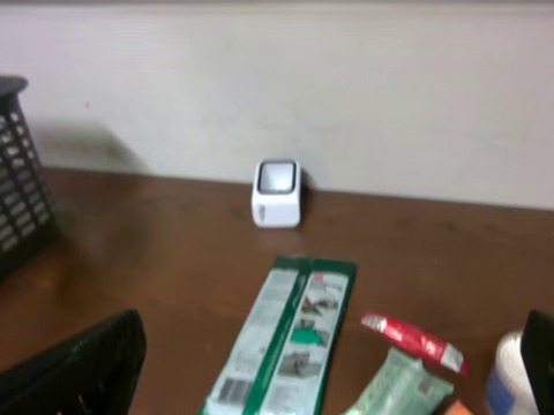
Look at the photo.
**Lateral offset direction of the pale green packet relative to the TCP: left or right? Use a full sentence.**
For alignment with the pale green packet, the direction of travel is right.

**How much more must the gripper move forward for its fingers to be level with the pale green packet? Use a full sentence.**
Counting only the direction the gripper points, the pale green packet is ahead of the jaw tips by 0.227 m.

**Do the fingers need to come up or go down in the wrist cam's view to aim at the pale green packet? Use a full sentence.**
To point straight at the pale green packet, the robot's hand shifts in its camera picture down.

